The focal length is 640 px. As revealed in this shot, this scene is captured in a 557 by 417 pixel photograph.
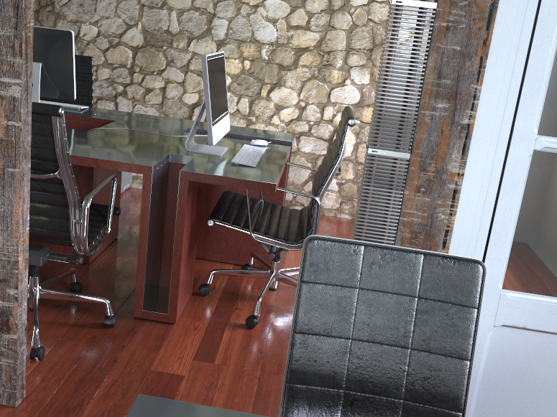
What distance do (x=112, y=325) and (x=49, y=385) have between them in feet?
1.59

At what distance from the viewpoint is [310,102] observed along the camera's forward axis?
185 inches

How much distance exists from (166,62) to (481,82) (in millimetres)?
3393

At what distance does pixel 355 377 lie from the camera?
1.54 m

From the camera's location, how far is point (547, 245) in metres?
1.82

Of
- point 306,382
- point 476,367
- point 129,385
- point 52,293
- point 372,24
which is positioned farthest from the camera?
point 372,24

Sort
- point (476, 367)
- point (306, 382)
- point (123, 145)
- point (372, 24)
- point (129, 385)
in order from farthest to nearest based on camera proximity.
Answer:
point (372, 24) → point (123, 145) → point (129, 385) → point (476, 367) → point (306, 382)

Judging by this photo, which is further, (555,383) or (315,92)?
(315,92)

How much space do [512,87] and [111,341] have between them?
75.1 inches

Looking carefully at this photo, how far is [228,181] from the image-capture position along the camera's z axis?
2727 millimetres

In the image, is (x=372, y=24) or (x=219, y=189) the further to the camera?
(x=372, y=24)

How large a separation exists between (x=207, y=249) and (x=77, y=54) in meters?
2.07

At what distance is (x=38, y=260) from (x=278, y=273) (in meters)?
1.19

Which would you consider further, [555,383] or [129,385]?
[129,385]

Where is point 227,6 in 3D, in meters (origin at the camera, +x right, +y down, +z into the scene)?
(-0.37, -1.47, 4.55)

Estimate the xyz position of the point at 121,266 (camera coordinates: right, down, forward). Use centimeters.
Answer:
(-87, 32, 349)

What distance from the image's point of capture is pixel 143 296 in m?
2.91

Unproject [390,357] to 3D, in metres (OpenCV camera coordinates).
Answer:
(0.26, 0.35, 1.54)

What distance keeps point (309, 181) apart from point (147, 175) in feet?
7.39

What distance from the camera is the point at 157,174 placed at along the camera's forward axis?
2842mm

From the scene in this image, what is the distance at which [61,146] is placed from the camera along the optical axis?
7.55ft

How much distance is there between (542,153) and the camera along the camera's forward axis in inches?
68.8

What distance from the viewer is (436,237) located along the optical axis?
1.82 metres
